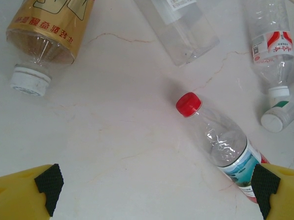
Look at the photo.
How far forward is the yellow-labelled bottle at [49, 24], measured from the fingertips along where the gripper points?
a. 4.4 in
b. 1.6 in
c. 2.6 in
a

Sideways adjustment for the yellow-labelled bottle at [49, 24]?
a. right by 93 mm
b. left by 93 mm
b

